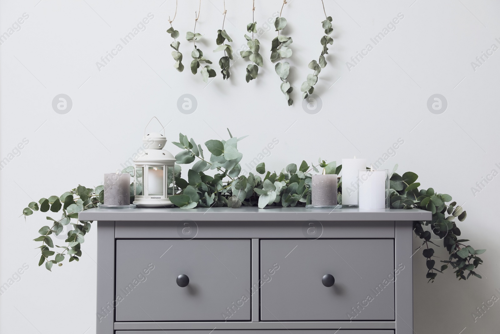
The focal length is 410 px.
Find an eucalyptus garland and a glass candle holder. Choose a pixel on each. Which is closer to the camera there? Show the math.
Eucalyptus garland: pixel (257, 196), depth ≈ 134.8 cm
Glass candle holder: pixel (373, 189), depth ≈ 117.1 cm
Compare the depths: 117.1 < 134.8
Closer: glass candle holder
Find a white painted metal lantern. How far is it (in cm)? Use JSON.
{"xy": [154, 173], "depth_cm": 123.6}
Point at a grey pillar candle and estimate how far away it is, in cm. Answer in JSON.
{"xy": [324, 190], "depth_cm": 120.0}
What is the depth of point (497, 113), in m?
1.57
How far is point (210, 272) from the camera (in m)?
1.09
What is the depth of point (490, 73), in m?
1.57
